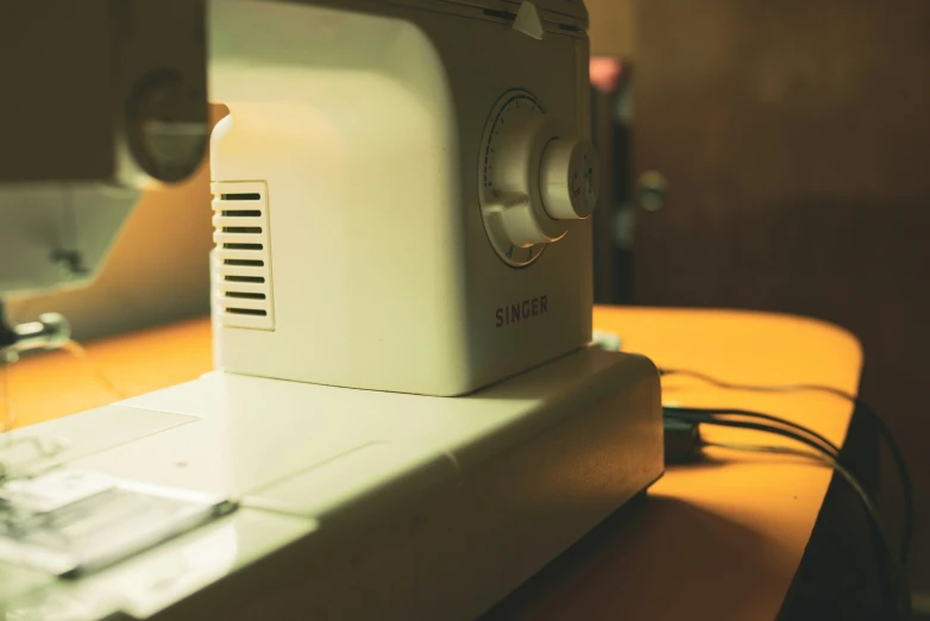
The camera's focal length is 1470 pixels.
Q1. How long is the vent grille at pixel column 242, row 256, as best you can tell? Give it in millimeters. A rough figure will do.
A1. 74

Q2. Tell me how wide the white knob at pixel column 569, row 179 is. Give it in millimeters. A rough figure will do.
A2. 37

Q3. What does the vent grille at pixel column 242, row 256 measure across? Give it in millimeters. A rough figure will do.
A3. 29

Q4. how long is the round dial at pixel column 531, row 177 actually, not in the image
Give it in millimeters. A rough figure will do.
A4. 78

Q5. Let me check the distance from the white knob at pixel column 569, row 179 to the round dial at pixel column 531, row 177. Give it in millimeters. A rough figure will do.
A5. 19

